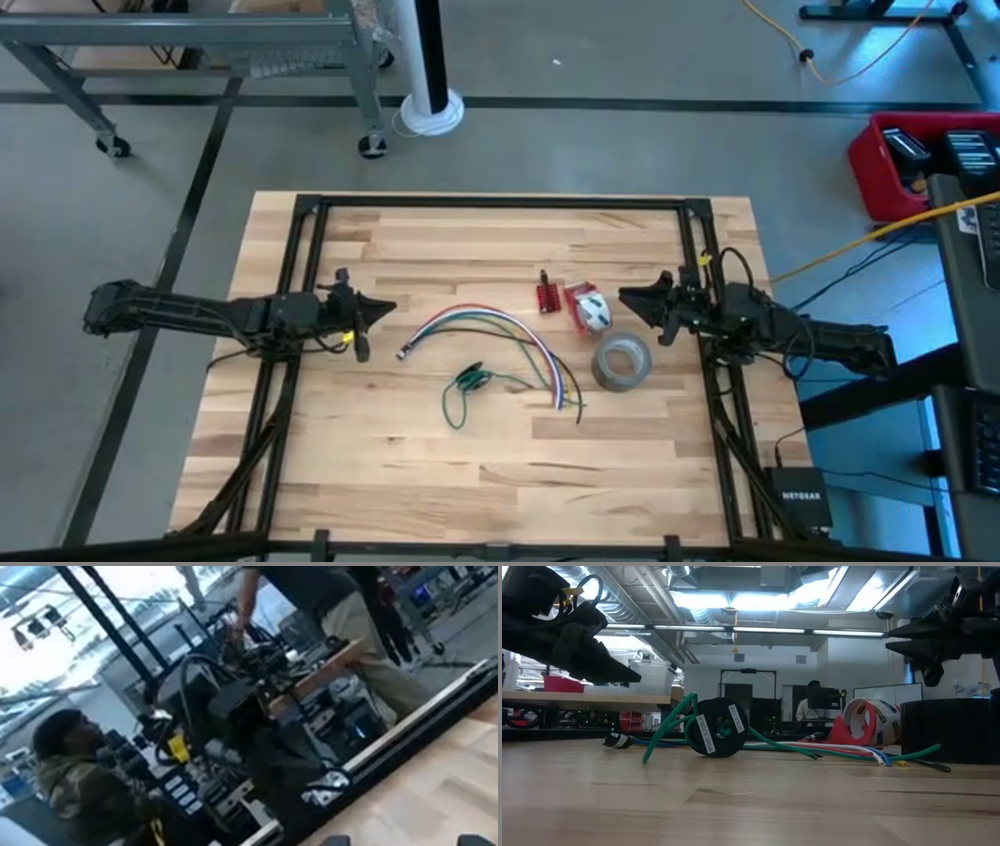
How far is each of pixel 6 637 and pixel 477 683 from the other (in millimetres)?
5089

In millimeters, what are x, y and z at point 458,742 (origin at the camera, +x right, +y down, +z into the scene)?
(263, 45, 672)

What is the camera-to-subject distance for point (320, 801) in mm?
761

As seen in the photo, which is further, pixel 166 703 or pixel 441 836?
pixel 166 703

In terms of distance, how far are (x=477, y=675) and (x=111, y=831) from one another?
7.257 feet

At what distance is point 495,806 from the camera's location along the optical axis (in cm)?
47.8

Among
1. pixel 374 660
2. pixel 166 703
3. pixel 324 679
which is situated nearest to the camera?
pixel 166 703

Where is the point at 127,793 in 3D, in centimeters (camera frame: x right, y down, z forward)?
(-53.1, 39.5, 261.6)

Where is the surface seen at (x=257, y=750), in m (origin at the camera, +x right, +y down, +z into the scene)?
(0.010, 0.046, 0.593)

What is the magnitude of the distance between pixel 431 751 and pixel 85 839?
7.488 ft

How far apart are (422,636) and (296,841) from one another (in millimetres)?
4646

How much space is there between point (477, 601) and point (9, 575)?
13.550ft

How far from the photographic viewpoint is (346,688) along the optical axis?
9.224 ft

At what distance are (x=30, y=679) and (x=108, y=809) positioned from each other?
3029 millimetres

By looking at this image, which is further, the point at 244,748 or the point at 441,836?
the point at 244,748

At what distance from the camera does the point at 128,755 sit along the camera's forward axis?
2.599 m

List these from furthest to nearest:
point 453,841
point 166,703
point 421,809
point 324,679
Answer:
1. point 324,679
2. point 166,703
3. point 421,809
4. point 453,841

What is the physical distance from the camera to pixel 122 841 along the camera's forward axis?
2648mm

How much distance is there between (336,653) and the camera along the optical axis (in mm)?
2307

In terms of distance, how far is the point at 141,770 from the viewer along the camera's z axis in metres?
2.551

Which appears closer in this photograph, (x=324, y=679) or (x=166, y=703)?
(x=166, y=703)

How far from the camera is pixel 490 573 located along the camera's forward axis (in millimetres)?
5235

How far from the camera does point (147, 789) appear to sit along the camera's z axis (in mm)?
2536
